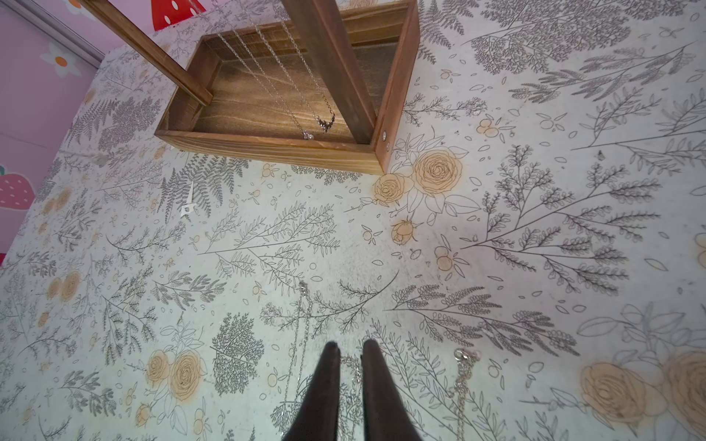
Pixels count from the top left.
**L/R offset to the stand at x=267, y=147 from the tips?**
Close to 7.8 cm left.

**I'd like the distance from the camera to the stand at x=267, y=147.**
I'd say 22.9 cm.

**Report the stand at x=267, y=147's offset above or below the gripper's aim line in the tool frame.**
You'd move 4.1 cm up.

